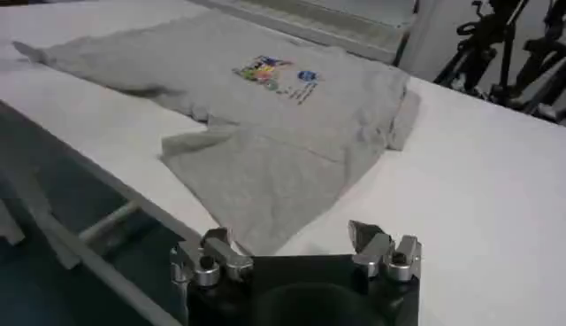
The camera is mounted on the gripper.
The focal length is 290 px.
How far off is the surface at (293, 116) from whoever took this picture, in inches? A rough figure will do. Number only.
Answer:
17
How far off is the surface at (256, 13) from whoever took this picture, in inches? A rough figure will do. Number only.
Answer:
45
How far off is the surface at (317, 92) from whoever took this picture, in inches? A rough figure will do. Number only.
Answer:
20
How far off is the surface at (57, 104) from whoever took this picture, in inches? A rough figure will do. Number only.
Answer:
15
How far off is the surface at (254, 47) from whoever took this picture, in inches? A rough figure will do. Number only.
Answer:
25
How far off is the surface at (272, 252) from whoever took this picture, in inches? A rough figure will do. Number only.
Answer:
10
